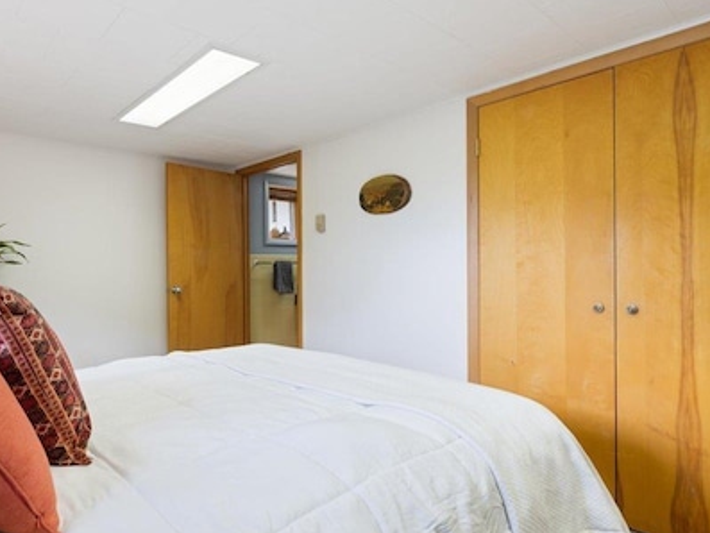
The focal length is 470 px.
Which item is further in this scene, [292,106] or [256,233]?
[256,233]

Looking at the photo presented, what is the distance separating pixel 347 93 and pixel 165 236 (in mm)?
2095

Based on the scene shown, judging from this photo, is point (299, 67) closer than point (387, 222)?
Yes

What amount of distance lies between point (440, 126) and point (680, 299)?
1542 millimetres

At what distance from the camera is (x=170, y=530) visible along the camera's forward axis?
0.73m

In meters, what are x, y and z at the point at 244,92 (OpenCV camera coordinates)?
(-0.66, -1.00, 2.67)

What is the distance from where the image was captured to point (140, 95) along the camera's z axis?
2575 millimetres

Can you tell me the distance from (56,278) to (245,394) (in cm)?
266

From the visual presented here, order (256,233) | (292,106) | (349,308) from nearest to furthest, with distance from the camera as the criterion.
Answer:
(292,106)
(349,308)
(256,233)

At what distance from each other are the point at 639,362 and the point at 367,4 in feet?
6.50

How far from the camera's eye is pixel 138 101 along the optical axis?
2.65 metres

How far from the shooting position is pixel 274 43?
7.06ft

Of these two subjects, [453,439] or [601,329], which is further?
[601,329]

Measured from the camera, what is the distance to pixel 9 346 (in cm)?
87

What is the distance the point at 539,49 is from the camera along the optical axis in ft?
8.08

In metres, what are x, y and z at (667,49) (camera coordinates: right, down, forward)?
(1.31, -0.94, 2.36)

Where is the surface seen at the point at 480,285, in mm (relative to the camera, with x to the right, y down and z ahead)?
(683, 116, 2898)

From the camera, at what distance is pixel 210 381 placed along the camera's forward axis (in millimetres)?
1646

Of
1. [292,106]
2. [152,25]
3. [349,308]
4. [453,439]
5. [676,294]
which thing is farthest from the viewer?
[349,308]

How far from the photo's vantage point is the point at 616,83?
97.8 inches

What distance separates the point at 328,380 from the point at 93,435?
0.82m

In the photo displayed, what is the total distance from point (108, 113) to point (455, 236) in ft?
7.62

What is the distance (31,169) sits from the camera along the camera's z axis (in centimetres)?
315
